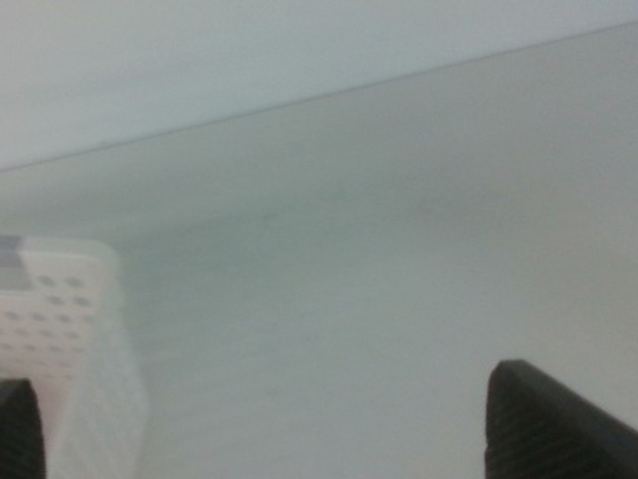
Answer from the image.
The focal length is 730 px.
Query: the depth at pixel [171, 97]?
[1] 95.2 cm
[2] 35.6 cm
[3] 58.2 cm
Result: [3] 58.2 cm
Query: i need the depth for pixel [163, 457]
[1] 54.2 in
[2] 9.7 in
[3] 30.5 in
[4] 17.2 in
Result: [4] 17.2 in
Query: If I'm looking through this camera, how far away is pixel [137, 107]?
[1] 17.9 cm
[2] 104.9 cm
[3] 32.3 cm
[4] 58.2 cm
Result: [4] 58.2 cm
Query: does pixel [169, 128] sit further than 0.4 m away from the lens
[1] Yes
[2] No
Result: [1] Yes
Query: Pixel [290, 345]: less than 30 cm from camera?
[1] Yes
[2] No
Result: [2] No
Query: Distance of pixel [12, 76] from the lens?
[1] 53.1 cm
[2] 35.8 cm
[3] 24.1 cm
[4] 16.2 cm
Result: [1] 53.1 cm
